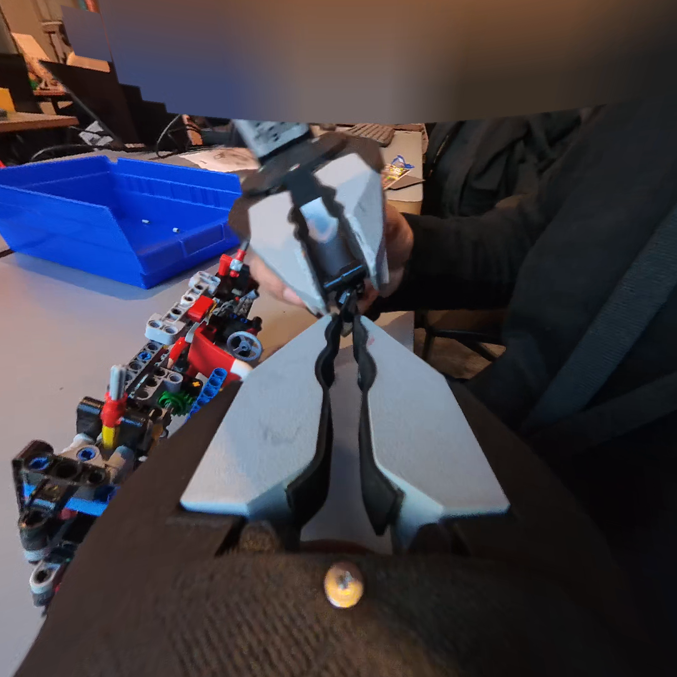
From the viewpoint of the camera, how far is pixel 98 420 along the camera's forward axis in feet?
0.447

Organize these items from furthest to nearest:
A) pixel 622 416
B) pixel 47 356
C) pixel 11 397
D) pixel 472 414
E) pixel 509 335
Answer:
pixel 47 356
pixel 11 397
pixel 509 335
pixel 622 416
pixel 472 414

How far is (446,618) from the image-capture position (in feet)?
0.147

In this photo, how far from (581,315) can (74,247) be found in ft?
1.768

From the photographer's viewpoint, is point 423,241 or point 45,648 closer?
point 45,648

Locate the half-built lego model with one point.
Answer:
[155,386]

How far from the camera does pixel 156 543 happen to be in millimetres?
58

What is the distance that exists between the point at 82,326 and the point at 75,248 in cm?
13.9

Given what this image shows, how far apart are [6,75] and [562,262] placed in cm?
492.2

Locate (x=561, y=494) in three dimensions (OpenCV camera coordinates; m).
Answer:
(0.044, 0.031, 0.064)

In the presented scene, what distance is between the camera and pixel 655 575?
13.2 centimetres

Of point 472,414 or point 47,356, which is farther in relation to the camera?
point 47,356

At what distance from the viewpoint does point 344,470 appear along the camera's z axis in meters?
0.231

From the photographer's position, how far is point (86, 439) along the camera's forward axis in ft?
0.450

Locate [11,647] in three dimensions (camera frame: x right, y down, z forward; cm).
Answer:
(-14.8, 14.0, 15.3)

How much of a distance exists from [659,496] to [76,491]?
0.729 ft

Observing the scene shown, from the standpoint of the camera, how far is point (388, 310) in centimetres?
32.4

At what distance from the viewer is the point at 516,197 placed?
0.366 m
